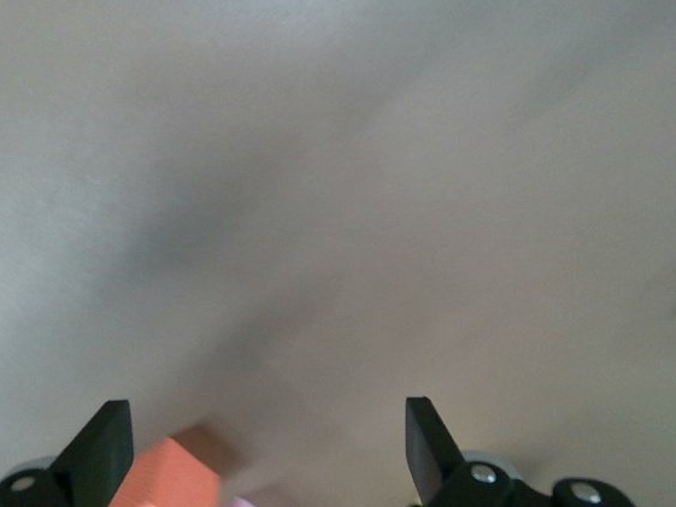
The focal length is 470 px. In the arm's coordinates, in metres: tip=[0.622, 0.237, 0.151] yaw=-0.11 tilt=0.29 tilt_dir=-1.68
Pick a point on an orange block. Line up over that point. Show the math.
Orange block: pixel (168, 484)
Spot straight below the gripper: (281, 230)
Offset right in the picture ≈ -0.089 m
Offset up in the picture ≈ -0.190 m
Picture right, in the arm's axes = (cos(yaw), sin(yaw)) = (cos(-0.11), sin(-0.11)) = (0.994, -0.110)
Picture up, in the arm's axes = (-sin(yaw), cos(yaw)) = (0.110, 0.994)
Move = offset right × picture right + offset up × picture up = -0.089 × (0.994, -0.110) + (-0.190) × (0.110, 0.994) = (-0.109, -0.179) m
Target = tip + move = (0.622, 0.237) + (-0.109, -0.179) = (0.513, 0.058) m
Distance to move = √((-0.109)² + (-0.179)²) = 0.210 m
Lined up before moving (within 0.02 m)? 0.210 ≥ 0.02, so no
